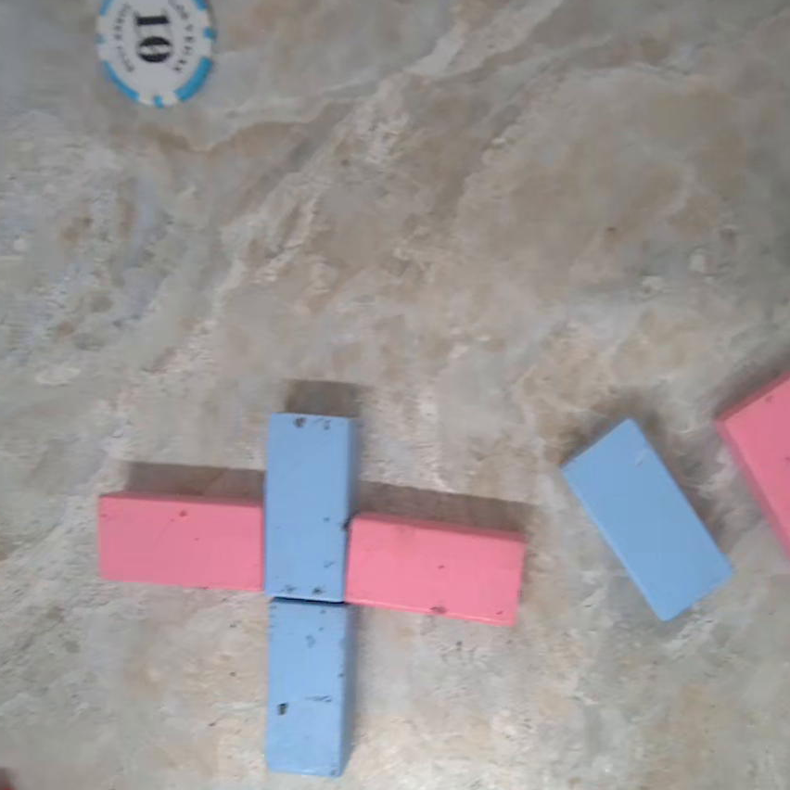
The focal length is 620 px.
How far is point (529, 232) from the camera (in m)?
0.214
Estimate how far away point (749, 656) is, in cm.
22.7
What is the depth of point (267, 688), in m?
0.226
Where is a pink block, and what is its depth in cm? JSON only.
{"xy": [778, 430], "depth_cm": 20.2}
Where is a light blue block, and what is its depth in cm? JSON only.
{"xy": [308, 628], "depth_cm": 22.3}
